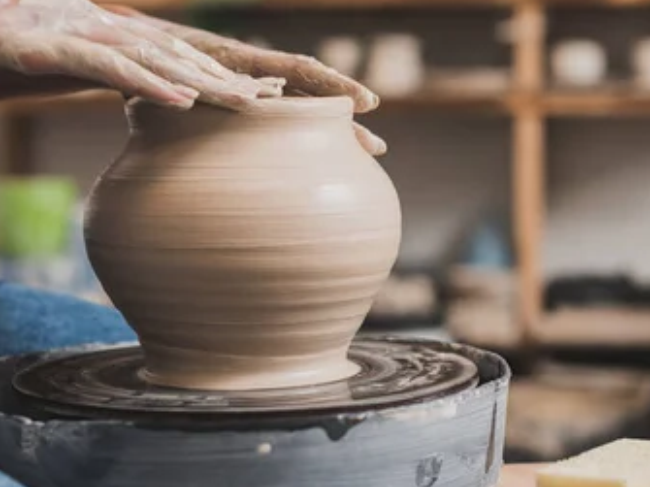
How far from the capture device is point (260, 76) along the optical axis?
1272 mm

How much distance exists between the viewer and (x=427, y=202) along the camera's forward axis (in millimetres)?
5036

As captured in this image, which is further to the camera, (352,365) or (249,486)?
(352,365)

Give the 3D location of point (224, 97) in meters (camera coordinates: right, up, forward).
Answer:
(-0.08, 0.11, 1.11)

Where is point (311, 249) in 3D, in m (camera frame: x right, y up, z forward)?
(-0.01, 0.00, 1.13)

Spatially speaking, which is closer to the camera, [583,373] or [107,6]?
[107,6]

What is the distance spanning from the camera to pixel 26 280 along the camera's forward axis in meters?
3.54

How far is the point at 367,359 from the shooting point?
4.12 feet

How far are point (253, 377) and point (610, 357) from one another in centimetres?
320

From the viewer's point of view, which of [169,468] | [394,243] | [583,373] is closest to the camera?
[169,468]

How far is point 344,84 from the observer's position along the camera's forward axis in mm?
1241

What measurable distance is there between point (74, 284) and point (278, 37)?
1.66 meters

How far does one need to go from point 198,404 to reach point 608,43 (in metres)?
4.03

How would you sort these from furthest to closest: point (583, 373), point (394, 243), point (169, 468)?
point (583, 373) → point (394, 243) → point (169, 468)

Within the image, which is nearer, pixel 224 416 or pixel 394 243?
pixel 224 416

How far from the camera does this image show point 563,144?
4.96 m

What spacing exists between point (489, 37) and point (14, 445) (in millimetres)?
4088

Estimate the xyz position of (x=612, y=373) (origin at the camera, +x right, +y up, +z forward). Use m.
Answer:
(0.83, -0.38, 4.05)

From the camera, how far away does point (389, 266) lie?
1.21 meters

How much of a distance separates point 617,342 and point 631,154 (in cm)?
98

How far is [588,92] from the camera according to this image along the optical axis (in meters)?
4.36

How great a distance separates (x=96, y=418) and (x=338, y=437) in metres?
0.18

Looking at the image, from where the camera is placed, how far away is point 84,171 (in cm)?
523
